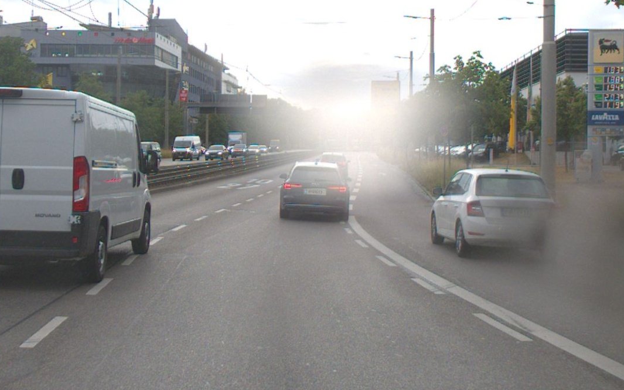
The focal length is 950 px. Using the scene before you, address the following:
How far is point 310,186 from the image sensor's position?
23175mm

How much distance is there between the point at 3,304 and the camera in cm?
1006

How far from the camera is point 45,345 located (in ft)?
26.1

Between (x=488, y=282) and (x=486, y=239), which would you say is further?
(x=486, y=239)

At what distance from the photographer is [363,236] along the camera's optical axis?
20960 mm

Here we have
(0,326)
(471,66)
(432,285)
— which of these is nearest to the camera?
(0,326)

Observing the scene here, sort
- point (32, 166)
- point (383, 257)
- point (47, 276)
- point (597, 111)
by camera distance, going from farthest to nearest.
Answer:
1. point (597, 111)
2. point (383, 257)
3. point (47, 276)
4. point (32, 166)

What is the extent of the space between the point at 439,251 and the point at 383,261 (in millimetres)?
2226

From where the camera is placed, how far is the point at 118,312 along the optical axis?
9.93 metres

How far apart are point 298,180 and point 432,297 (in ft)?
39.6

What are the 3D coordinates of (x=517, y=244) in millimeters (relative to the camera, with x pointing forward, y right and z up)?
(15029, 3217, -728)

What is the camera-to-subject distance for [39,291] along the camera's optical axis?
1113 cm

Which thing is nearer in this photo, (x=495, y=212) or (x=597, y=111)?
(x=495, y=212)

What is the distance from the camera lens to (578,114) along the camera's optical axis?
5075 cm

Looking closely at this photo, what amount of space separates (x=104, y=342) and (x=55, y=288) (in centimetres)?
369

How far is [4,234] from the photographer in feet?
33.2

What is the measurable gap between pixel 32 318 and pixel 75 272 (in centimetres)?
126

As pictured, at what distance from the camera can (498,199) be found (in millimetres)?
15226

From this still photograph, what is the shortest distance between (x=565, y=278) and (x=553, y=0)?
1829cm

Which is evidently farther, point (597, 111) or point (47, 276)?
point (597, 111)

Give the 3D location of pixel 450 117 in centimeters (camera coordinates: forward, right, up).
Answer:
(4205, 613, 327)

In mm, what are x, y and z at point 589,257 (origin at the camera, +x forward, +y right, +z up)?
(17356, 5005, -1069)

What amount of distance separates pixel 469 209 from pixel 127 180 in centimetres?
581
